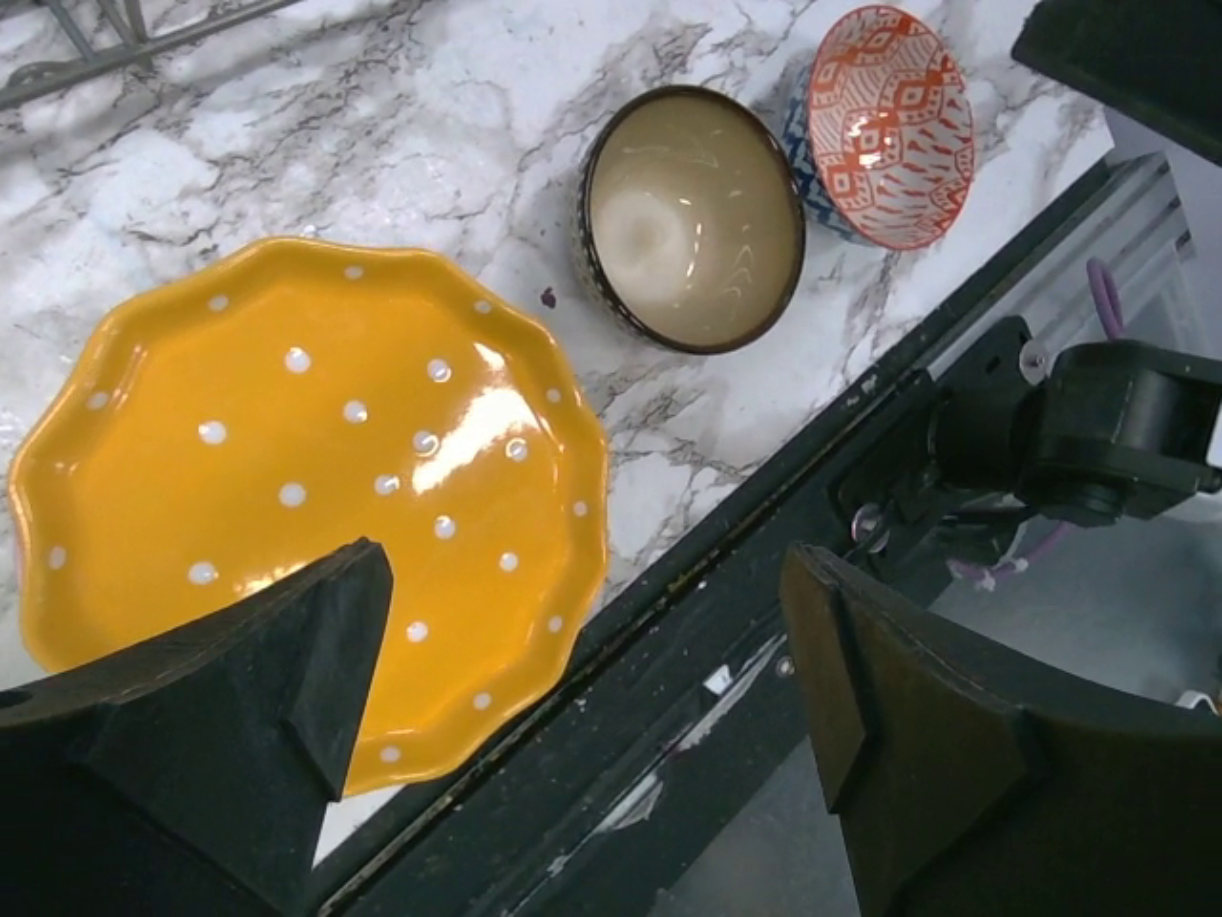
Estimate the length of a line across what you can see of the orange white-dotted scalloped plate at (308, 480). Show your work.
True size ≈ 19.2 cm
Opposite edges: (63, 388), (590, 607)
Apparent size = √((590 - 63)² + (607 - 388)²) = 571 px
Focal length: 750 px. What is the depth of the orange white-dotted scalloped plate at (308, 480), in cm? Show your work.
Depth = focal length × true size / apparent size = 750 × 19.2 / 571 = 25.2 cm
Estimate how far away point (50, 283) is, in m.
0.264
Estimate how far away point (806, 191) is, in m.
0.367
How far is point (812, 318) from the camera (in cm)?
42.7
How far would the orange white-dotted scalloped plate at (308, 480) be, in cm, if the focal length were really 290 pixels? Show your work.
Depth = focal length × true size / apparent size = 290 × 19.2 / 571 = 9.8 cm
